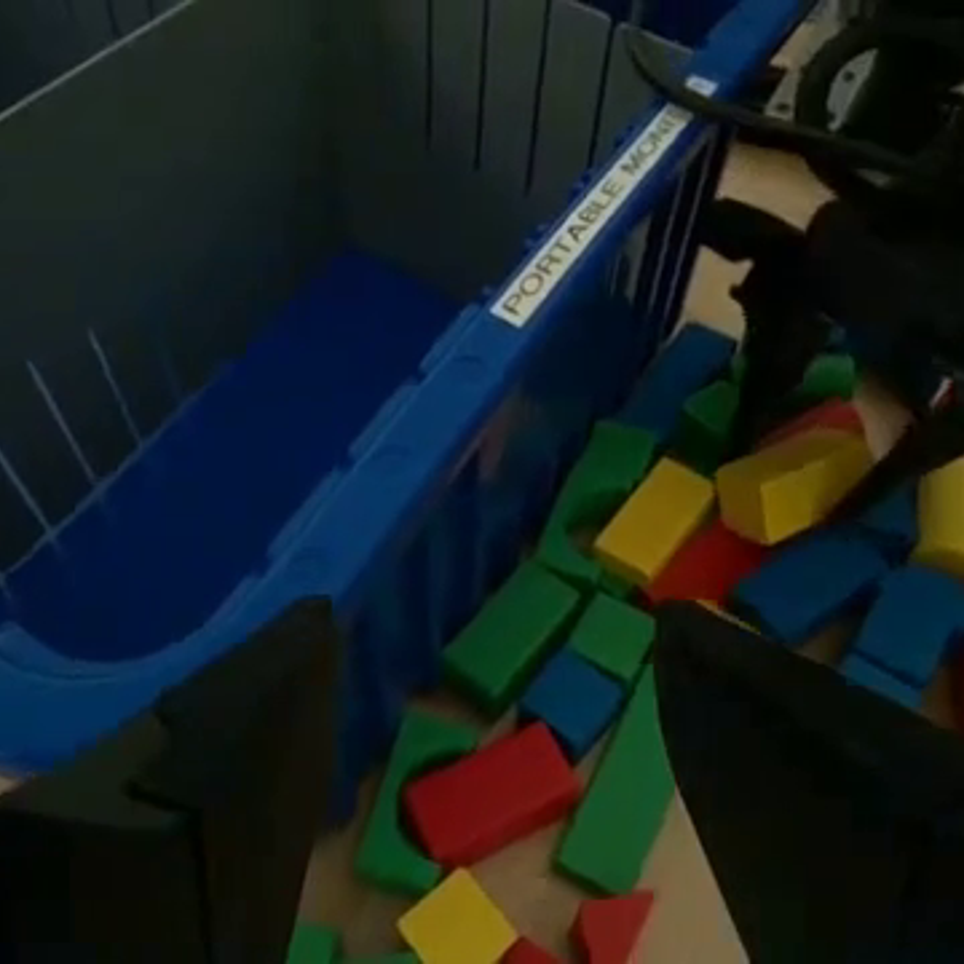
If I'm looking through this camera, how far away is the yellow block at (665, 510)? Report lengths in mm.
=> roughly 387mm
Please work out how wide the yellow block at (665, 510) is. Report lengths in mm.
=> roughly 29mm
